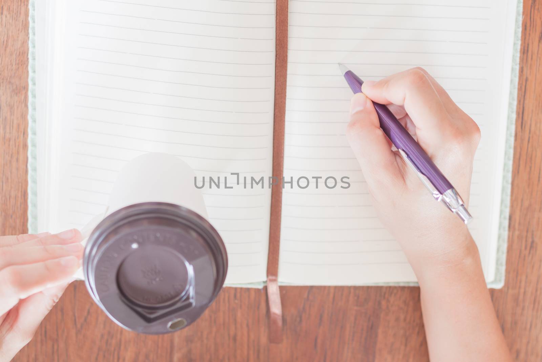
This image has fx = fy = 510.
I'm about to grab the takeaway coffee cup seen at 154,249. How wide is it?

3.1 inches

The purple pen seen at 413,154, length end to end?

5.3 inches

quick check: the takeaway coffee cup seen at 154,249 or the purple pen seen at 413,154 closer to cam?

the takeaway coffee cup

